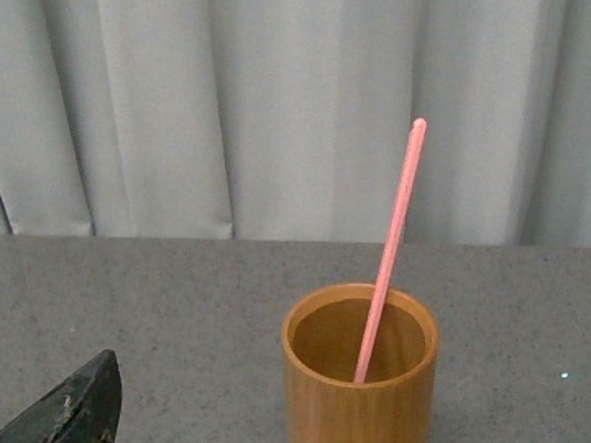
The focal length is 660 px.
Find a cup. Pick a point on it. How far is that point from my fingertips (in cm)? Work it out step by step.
Where the fingertips would meet: at (373, 368), depth ≈ 10.0 cm
Cup: at (357, 433), depth ≈ 32.3 cm
Forward = object depth − fingertip depth = 32.3 − 10.0 = 22.3 cm
Right of the fingertips ≈ 0.9 cm
Down from the fingertips ≈ 8.3 cm
Distance = √(forward² + right² + down²) = √(22.3² + 0.9² + 8.3²) = 23.8 cm
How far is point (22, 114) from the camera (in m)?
0.576
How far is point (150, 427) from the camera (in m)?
0.447
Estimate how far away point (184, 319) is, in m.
0.546
